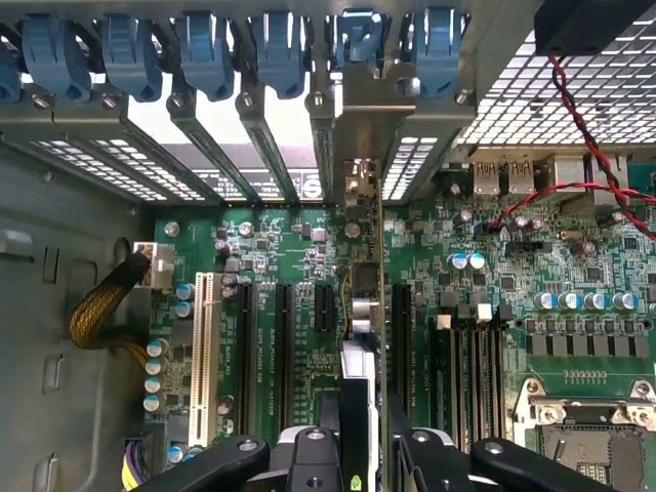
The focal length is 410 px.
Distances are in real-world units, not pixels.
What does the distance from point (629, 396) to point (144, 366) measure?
0.256 meters

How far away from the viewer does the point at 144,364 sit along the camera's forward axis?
0.215 m

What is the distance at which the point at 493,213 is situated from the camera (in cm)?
22.0

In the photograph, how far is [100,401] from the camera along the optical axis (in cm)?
18.8

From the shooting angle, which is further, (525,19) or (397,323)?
(397,323)

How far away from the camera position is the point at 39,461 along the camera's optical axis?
0.150 meters

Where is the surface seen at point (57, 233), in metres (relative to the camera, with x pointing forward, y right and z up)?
(0.160, -0.108, 0.007)

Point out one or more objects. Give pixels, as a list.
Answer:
- thin green circuit-board card [360,308]

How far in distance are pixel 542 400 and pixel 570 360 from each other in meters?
0.026

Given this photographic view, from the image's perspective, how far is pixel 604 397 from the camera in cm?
20.7

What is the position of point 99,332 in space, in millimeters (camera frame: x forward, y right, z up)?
(159, -90, -33)

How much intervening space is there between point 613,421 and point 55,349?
0.862 feet

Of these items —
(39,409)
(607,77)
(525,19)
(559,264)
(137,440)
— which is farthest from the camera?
(559,264)

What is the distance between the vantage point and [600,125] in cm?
16.6

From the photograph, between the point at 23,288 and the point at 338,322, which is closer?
the point at 23,288

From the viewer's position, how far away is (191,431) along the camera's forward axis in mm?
200

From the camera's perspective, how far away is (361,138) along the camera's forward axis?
13.1 cm

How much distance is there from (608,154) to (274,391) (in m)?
0.203
